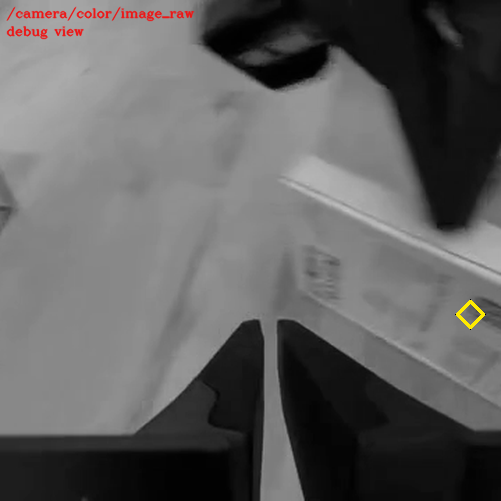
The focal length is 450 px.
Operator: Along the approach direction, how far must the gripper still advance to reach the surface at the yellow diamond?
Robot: 32 mm
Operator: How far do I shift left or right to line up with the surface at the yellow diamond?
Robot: right: 69 mm
